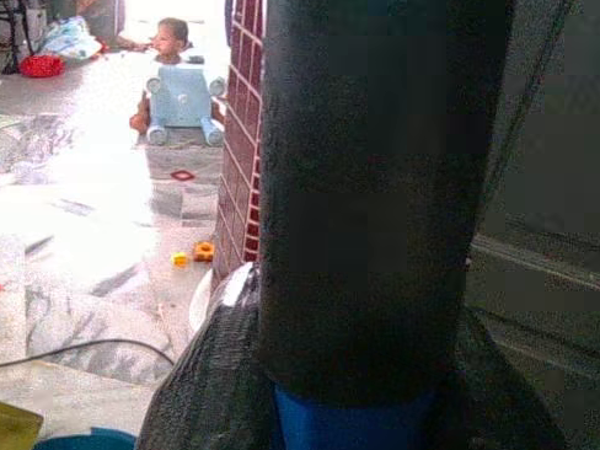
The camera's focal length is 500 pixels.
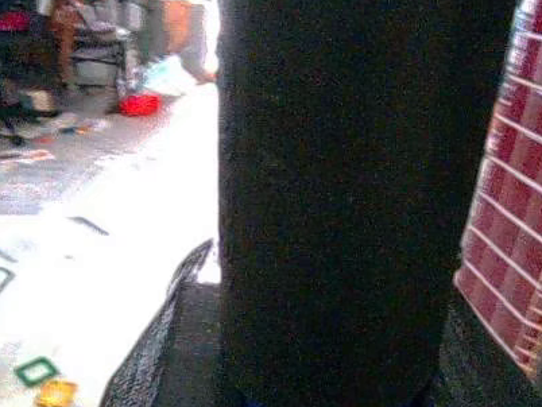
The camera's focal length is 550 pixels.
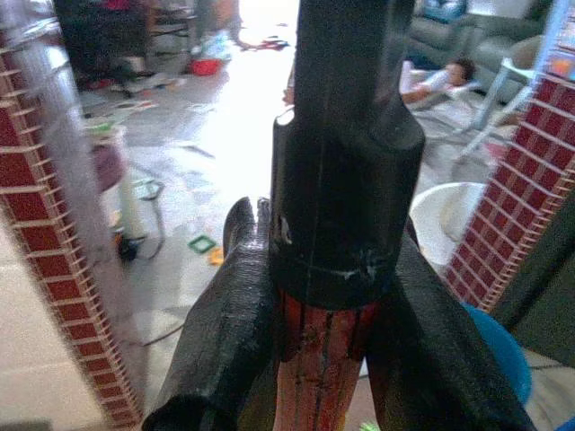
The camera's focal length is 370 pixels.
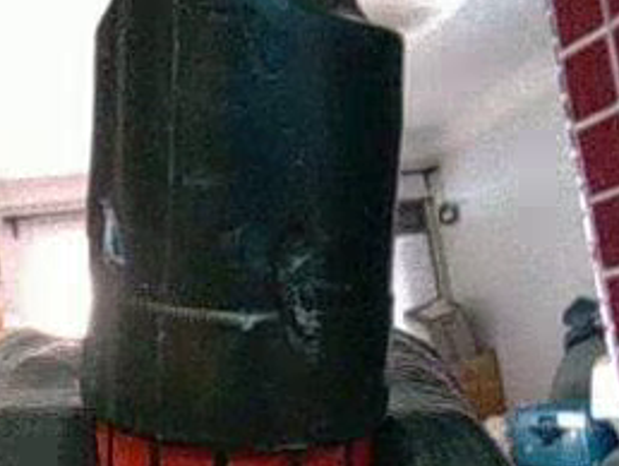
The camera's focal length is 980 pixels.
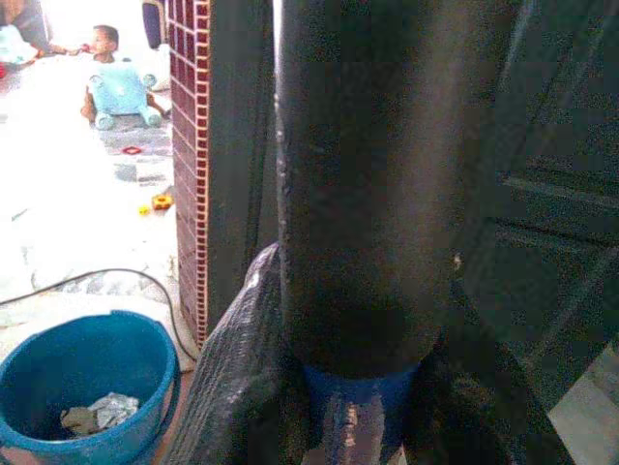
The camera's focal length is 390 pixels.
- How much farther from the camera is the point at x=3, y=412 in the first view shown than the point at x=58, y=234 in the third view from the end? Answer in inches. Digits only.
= 4.2
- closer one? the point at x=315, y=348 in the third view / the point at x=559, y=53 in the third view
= point at x=315, y=348 in the third view
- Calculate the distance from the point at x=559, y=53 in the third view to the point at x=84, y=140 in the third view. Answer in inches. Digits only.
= 33.2
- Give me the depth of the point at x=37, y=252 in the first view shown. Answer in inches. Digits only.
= 53.0
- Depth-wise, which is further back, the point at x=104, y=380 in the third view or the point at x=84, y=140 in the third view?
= point at x=104, y=380 in the third view
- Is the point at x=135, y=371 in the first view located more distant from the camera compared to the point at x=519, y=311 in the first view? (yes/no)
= Yes.
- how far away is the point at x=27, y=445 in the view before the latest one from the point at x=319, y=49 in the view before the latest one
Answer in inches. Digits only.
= 1.3
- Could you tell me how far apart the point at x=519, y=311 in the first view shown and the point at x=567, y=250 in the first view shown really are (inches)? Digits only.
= 3.4
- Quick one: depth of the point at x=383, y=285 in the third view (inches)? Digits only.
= 2.4
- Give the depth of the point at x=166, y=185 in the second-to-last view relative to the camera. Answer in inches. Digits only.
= 2.5
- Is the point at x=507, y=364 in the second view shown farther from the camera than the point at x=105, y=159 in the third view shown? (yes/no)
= No.
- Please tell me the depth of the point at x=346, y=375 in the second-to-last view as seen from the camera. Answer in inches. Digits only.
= 2.6
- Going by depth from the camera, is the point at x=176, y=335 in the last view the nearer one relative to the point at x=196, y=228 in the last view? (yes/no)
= No.
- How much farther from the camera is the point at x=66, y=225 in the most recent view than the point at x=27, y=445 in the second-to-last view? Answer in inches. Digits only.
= 50.5
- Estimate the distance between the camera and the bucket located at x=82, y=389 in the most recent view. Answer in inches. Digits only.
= 32.2
